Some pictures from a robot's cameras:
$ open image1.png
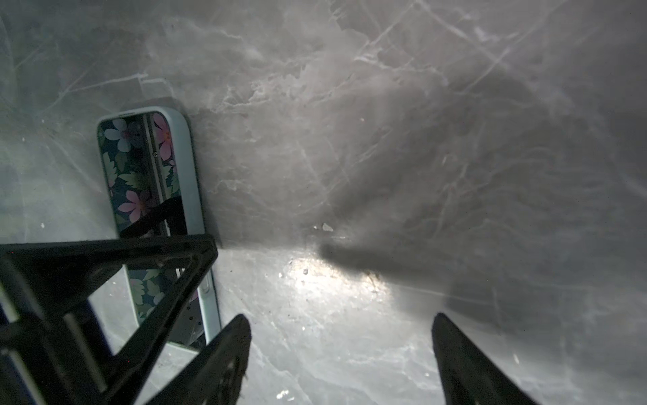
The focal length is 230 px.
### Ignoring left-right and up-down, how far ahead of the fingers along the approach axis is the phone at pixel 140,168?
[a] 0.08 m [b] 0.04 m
[a]

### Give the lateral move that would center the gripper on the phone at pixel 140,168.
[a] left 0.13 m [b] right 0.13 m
[a]

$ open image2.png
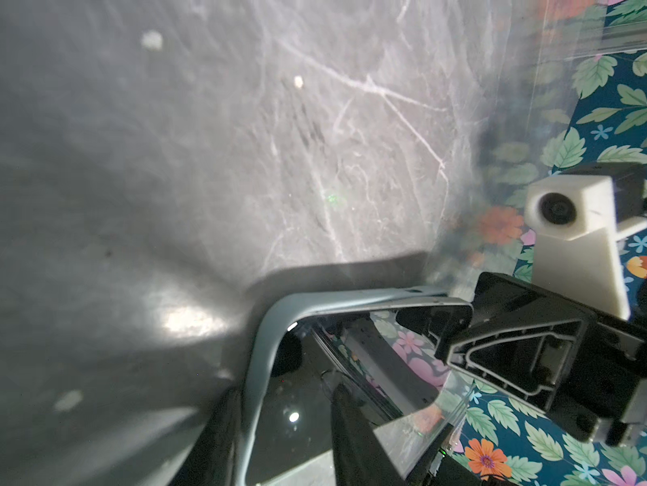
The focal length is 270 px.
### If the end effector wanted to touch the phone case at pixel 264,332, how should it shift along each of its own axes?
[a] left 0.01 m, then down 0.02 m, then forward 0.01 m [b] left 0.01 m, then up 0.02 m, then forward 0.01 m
[b]

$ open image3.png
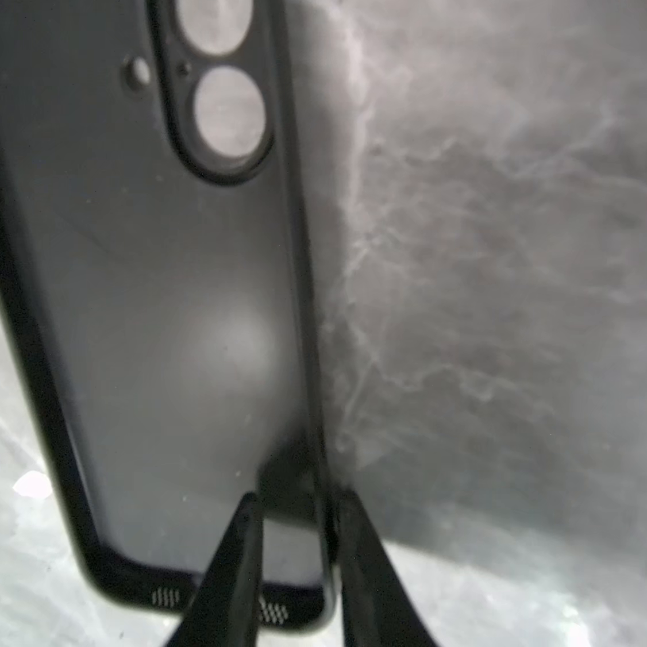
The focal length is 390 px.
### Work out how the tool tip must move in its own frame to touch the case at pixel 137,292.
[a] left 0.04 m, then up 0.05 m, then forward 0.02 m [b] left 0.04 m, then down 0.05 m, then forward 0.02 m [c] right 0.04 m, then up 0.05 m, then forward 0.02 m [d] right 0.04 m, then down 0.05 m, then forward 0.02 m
[a]

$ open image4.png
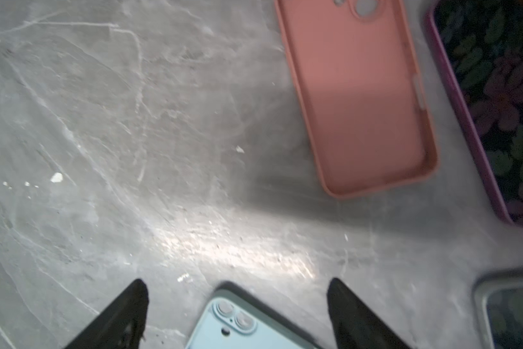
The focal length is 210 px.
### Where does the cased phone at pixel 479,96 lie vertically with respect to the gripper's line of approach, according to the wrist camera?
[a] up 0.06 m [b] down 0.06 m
[a]

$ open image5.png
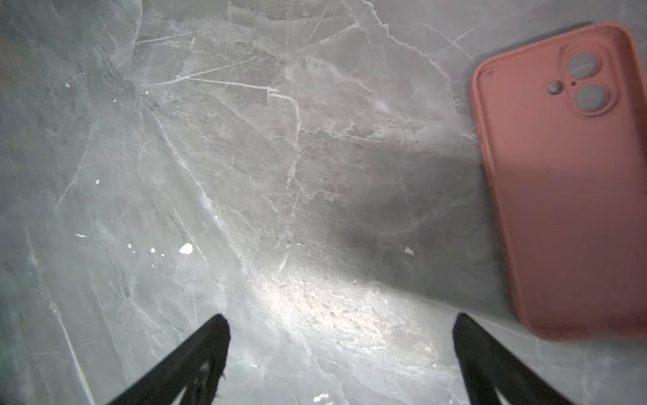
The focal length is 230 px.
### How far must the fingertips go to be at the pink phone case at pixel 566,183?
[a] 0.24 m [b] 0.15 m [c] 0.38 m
[b]

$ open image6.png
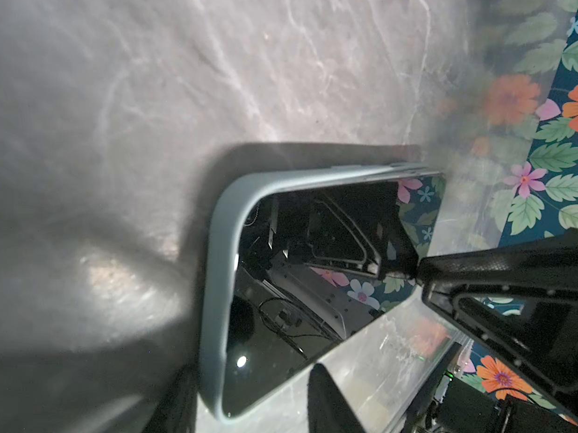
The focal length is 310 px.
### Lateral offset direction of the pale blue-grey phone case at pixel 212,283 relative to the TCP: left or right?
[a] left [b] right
[a]

